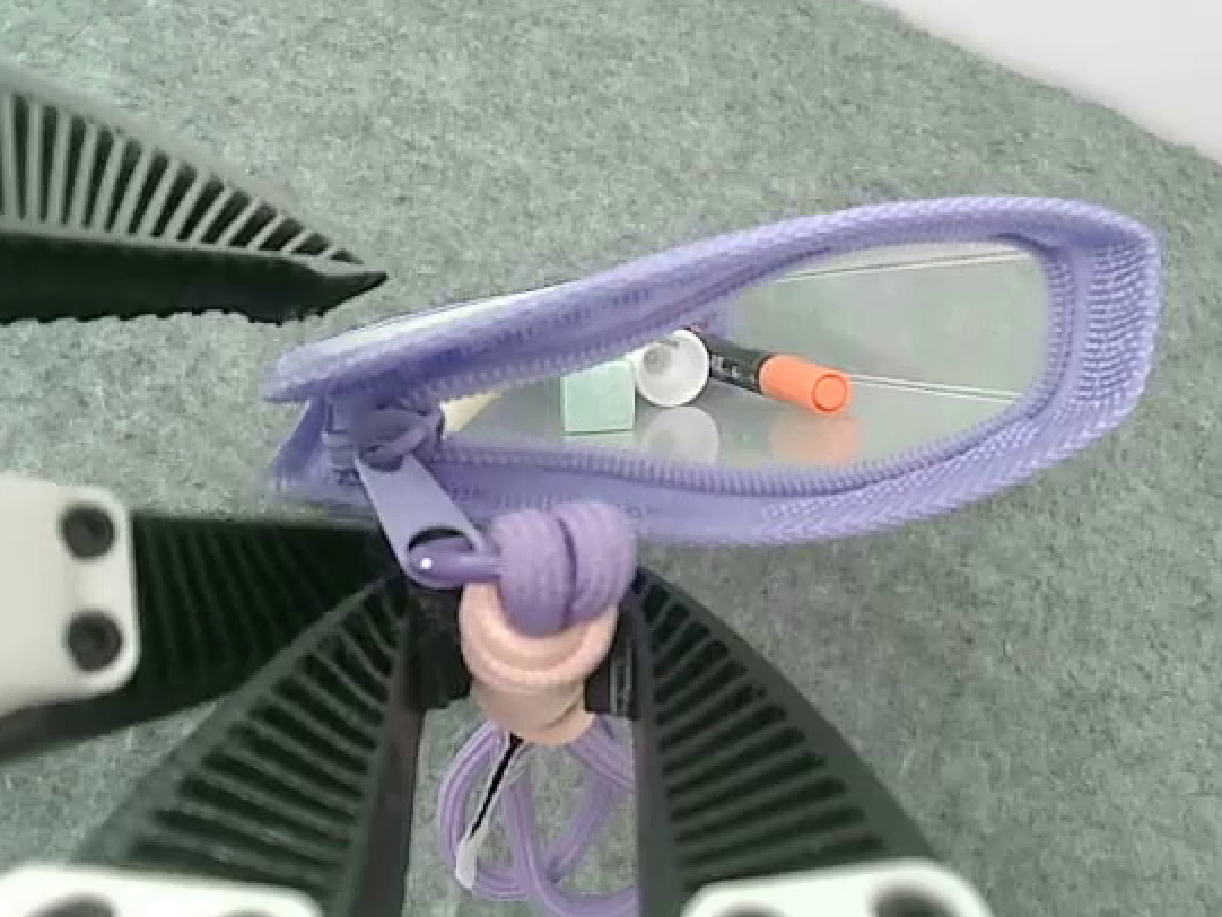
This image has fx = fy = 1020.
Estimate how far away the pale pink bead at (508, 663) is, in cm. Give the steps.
True span ~ 1.5 cm
Opposite edges: (465, 655), (587, 679)
Span in the image = sqrt((587 - 465)**2 + (679 - 655)**2) = 124 px
Depth = focal length * true span / span in the image = 1020 * 1.5 / 124 = 12.3 cm
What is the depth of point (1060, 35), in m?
0.43
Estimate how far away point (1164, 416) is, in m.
0.36
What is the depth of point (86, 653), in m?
0.12
